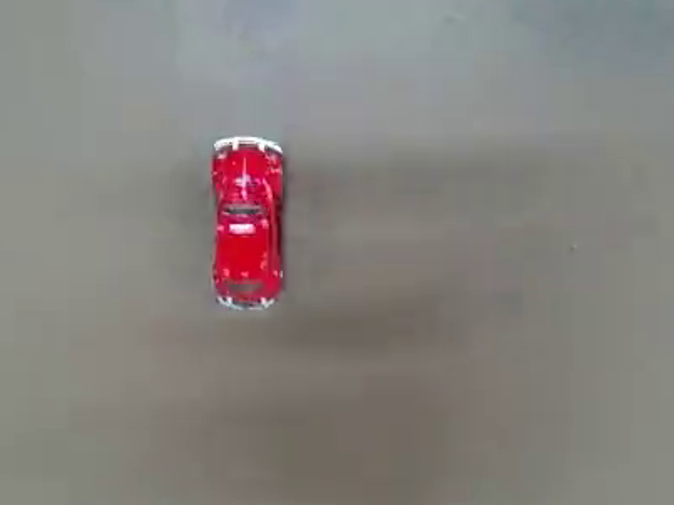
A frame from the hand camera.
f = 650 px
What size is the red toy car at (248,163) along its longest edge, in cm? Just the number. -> 11.4
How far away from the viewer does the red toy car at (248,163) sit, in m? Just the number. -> 0.407
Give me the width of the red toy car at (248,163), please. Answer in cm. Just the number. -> 4.2
